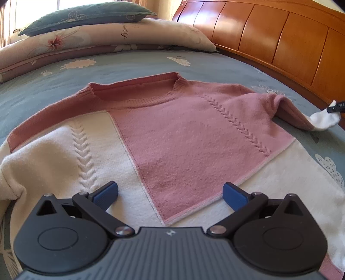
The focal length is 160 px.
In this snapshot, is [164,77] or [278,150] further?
[164,77]

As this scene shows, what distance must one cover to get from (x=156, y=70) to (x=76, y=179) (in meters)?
0.40

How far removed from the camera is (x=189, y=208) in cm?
13.7

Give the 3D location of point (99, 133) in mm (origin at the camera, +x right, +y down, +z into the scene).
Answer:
(-95, -16, 200)

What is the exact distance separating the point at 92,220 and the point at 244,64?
0.99 metres

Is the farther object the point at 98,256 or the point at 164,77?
the point at 164,77

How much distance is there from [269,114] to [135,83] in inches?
10.46

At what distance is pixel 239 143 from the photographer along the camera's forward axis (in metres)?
0.21

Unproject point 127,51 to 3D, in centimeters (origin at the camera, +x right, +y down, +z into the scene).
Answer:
(-20.9, -45.7, 67.0)

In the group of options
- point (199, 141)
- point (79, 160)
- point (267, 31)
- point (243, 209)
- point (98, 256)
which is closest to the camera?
point (98, 256)

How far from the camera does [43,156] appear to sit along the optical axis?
0.13 m

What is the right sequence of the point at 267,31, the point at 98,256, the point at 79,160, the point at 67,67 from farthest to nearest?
1. the point at 267,31
2. the point at 67,67
3. the point at 79,160
4. the point at 98,256

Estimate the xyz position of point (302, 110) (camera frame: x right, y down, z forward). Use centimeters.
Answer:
(44.4, -11.6, 39.7)

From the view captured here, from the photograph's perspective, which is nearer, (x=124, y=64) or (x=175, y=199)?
(x=175, y=199)

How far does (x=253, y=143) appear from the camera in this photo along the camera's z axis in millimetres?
217

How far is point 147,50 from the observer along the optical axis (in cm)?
71.2

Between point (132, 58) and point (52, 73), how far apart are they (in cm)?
30.7

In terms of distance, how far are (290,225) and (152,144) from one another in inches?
6.69

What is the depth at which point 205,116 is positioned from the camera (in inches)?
9.82

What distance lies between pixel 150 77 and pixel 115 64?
0.28m

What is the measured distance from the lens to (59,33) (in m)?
0.45

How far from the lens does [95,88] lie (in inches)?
8.63

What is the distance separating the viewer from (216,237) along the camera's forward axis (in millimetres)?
55
